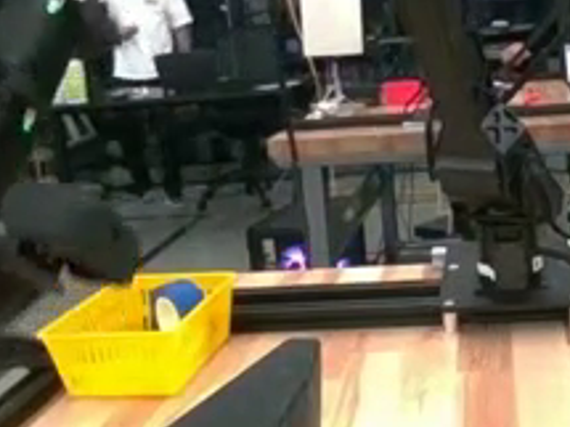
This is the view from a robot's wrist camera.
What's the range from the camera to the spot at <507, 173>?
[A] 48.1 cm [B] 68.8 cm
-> [B]
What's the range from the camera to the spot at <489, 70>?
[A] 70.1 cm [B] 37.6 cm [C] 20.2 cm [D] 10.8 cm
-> [A]
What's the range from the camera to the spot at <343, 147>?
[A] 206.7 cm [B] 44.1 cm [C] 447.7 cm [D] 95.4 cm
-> [A]
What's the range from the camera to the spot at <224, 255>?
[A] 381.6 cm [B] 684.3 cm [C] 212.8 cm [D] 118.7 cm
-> [A]
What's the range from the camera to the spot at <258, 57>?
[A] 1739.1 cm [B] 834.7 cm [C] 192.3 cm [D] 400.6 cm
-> [D]
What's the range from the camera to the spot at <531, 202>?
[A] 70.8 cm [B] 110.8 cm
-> [A]
